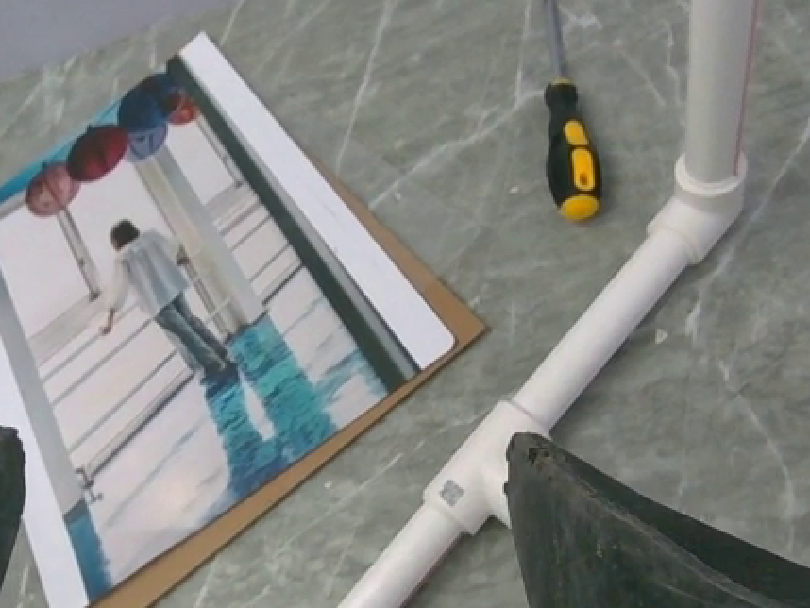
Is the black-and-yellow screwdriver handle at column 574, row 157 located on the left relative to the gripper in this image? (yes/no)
No.

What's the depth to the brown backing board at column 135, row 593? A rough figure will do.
~0.49 m.

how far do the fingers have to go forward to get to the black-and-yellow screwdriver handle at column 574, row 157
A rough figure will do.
~0.31 m.

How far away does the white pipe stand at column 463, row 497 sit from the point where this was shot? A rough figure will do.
~0.41 m.

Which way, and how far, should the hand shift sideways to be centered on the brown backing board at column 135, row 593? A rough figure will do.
0.09 m left.

